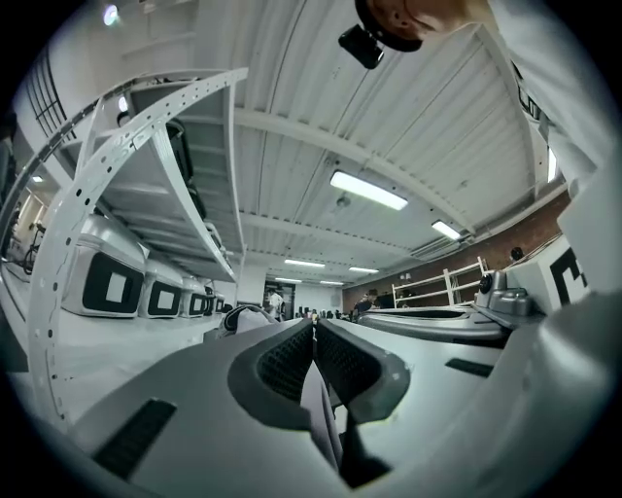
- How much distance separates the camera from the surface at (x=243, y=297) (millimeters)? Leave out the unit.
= 4701
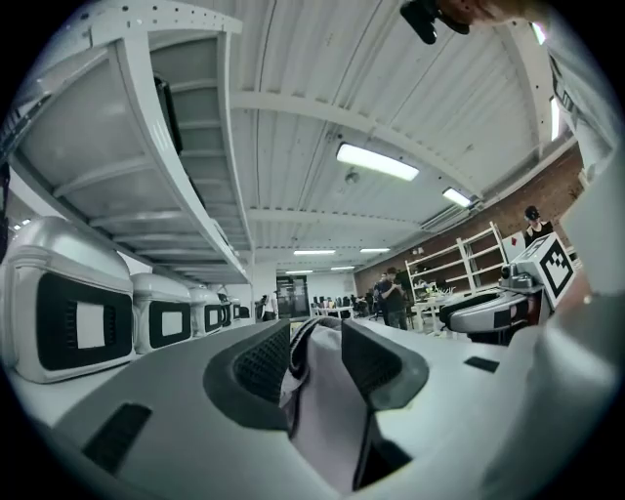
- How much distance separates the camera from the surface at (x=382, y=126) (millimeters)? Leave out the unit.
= 1297
